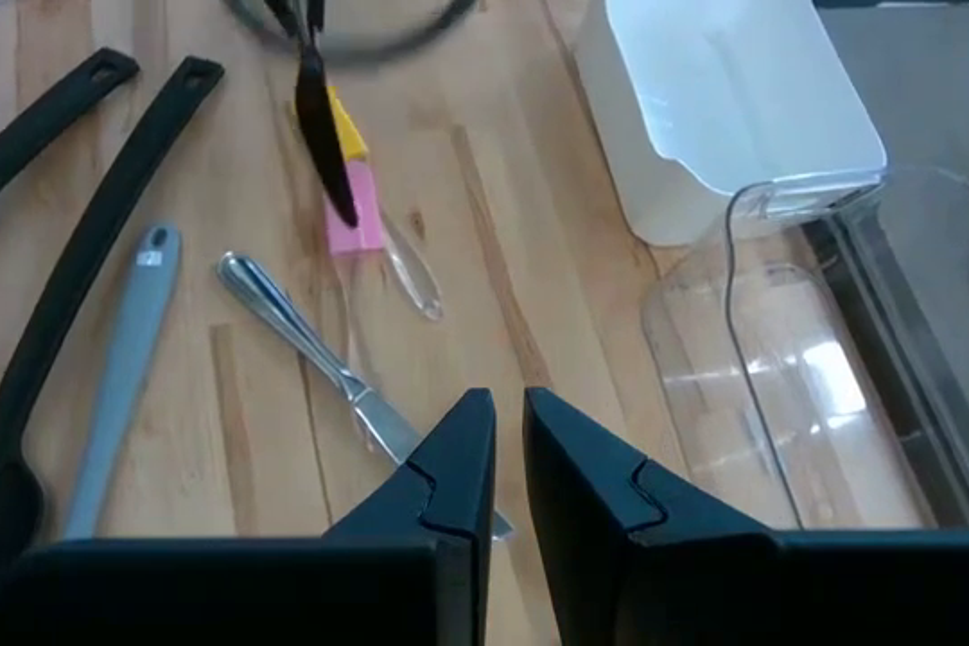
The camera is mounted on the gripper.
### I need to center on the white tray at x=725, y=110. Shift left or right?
right

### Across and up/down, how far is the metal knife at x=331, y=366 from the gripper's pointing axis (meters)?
0.080 to the left, 0.079 down

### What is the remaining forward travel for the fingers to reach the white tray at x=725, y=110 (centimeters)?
35.6

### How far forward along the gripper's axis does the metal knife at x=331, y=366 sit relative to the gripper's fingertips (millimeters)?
189

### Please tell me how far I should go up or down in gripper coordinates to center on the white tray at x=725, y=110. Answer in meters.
0.049 up

